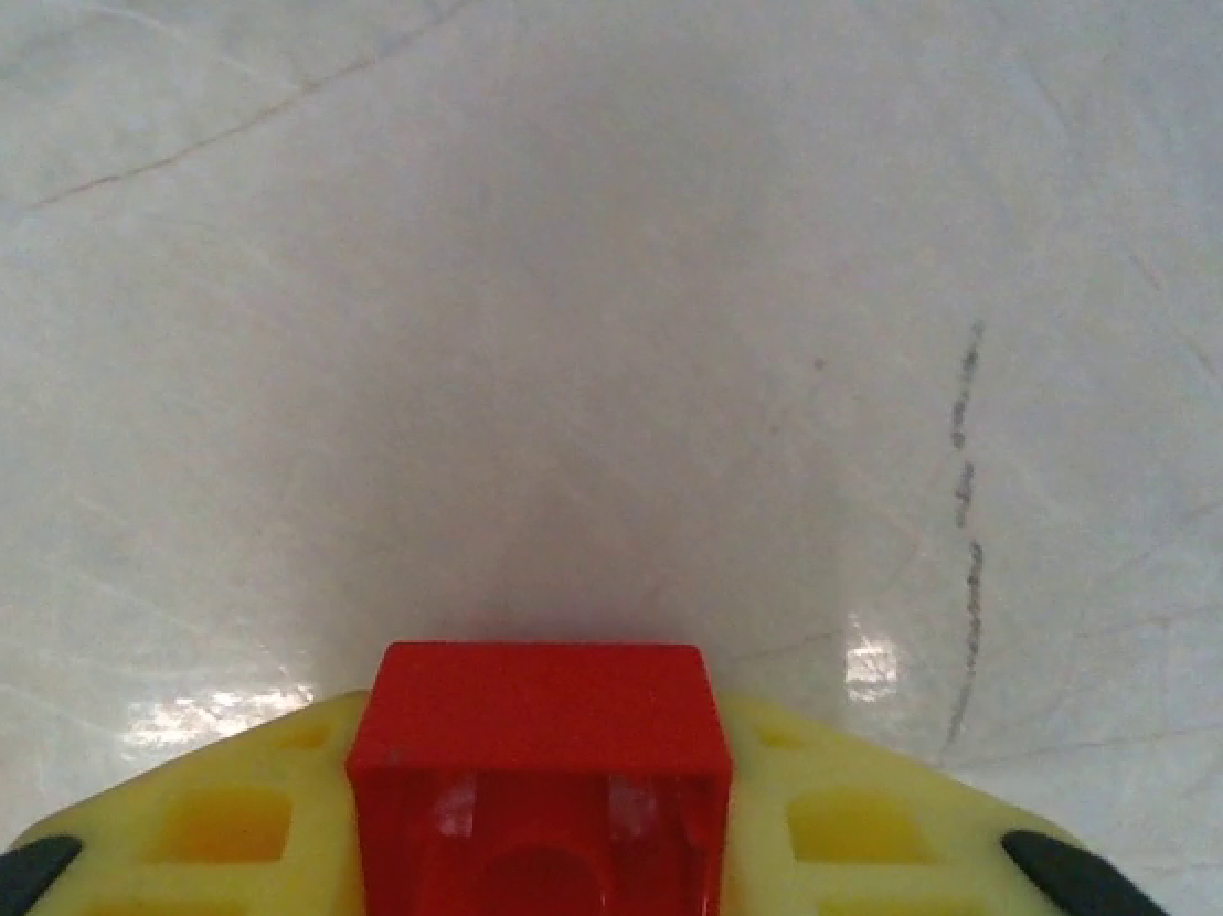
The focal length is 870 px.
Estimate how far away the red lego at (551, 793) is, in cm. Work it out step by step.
True size ~ 3.1 cm
Opposite edges: (354, 793), (727, 793)
Apparent size = 727 - 354 = 373 px
Distance from the camera = focal length * true size / apparent size = 870 * 3.1 / 373 = 7.2 cm
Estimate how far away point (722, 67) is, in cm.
7.7
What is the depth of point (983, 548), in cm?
8.7
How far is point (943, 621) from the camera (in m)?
0.090
